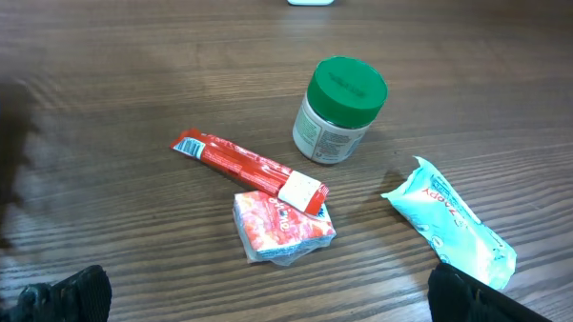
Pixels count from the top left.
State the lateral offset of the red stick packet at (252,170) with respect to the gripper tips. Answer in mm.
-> Left by 15 millimeters.
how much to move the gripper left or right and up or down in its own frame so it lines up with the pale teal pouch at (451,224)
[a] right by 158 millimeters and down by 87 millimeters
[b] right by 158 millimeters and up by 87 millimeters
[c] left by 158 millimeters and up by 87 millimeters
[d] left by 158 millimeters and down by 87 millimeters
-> a
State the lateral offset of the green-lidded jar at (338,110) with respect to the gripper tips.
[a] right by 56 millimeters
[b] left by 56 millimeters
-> a
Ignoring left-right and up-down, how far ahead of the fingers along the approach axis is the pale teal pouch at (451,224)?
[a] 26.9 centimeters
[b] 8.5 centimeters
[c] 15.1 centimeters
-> c
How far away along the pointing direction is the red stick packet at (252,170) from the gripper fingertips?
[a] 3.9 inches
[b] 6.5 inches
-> b
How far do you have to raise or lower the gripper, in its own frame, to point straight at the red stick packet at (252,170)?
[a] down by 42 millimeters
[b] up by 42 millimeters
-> a
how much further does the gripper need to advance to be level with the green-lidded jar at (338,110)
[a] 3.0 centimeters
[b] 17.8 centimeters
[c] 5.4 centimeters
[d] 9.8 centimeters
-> b
